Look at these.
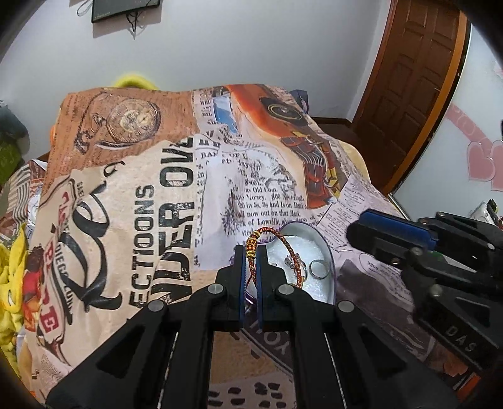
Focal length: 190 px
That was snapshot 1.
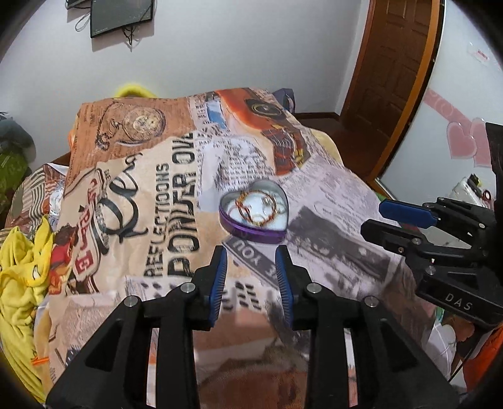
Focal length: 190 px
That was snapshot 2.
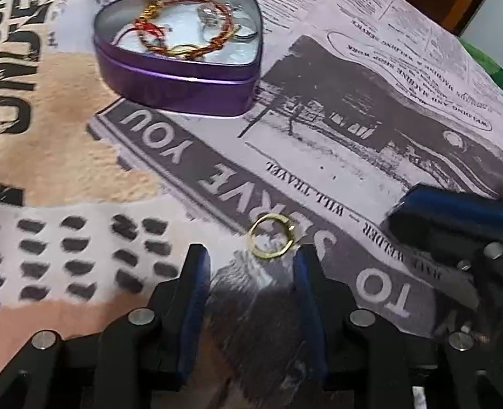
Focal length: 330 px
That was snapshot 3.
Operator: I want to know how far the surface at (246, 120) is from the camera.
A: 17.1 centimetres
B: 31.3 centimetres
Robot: A: 17.1 centimetres
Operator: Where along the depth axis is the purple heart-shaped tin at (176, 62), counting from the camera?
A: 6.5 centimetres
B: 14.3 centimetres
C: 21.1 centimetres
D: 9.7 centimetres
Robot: B: 14.3 centimetres
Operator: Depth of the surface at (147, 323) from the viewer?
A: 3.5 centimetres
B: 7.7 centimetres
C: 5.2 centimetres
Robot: B: 7.7 centimetres
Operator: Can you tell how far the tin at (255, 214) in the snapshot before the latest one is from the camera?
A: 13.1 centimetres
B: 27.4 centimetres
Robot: B: 27.4 centimetres
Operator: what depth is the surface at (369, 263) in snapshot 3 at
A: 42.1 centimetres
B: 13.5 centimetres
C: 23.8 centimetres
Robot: B: 13.5 centimetres
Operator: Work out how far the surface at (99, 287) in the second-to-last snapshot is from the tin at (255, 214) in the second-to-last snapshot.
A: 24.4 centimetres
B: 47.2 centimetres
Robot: A: 24.4 centimetres
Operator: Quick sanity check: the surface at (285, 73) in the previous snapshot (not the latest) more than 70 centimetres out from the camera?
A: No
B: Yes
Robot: B: Yes
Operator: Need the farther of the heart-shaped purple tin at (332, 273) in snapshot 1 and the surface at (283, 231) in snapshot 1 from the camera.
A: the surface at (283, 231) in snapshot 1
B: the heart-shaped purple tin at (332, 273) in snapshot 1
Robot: A: the surface at (283, 231) in snapshot 1
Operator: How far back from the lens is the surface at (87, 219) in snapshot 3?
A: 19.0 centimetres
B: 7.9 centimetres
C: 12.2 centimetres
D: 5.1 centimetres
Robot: C: 12.2 centimetres
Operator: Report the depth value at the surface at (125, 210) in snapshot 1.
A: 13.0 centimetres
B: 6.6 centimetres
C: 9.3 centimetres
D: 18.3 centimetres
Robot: D: 18.3 centimetres
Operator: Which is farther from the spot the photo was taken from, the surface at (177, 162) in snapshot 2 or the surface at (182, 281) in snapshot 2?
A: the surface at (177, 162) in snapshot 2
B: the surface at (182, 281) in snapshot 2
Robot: A: the surface at (177, 162) in snapshot 2
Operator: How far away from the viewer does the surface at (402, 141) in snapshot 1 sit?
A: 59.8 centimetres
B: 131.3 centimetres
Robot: B: 131.3 centimetres
